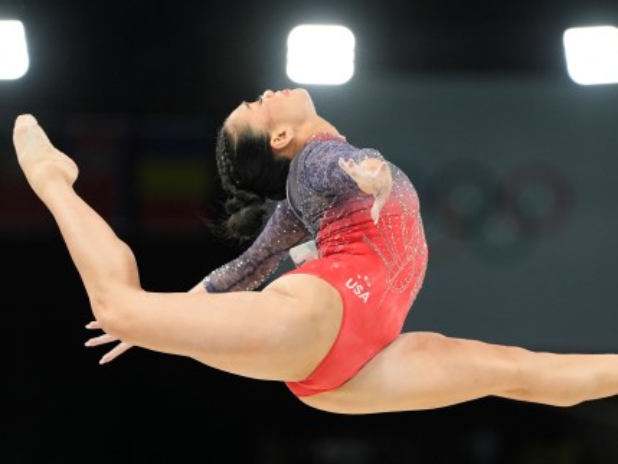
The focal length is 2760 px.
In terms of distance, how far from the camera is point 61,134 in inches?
609

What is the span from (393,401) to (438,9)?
8528 mm

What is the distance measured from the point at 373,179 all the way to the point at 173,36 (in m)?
9.10

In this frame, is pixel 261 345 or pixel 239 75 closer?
pixel 261 345

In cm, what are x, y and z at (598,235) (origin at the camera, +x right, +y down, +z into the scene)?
(166, 2, 1577)

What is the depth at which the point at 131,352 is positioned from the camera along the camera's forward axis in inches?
709

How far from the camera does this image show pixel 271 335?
6451mm

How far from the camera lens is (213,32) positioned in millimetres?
15454

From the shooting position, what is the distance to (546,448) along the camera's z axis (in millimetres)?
18266

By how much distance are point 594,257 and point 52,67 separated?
10.8 ft

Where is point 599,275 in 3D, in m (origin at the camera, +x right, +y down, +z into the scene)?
(1.66, 0.25, 15.78)

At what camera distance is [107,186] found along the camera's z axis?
1558cm

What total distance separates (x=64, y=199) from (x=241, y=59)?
31.1ft

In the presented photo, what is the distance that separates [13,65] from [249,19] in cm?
290

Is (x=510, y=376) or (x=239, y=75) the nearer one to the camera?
(x=510, y=376)

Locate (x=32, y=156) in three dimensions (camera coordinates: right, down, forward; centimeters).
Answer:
(-69, -19, 692)

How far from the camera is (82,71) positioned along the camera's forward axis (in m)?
16.0

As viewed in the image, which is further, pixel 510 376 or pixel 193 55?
pixel 193 55

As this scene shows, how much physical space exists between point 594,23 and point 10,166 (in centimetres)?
377

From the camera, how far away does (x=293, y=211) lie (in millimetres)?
7424

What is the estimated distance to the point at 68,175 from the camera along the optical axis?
686 centimetres
